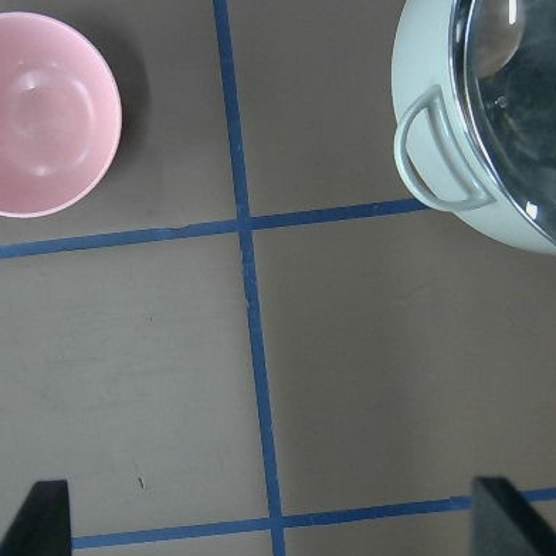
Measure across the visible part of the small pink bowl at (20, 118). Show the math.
True size ≈ 13.3 cm
Opposite edges: (20, 13), (20, 216)
Size in the image = 216 - 13 = 203 px
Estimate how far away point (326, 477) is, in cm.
51.4
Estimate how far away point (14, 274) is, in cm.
50.1
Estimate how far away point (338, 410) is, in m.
0.51
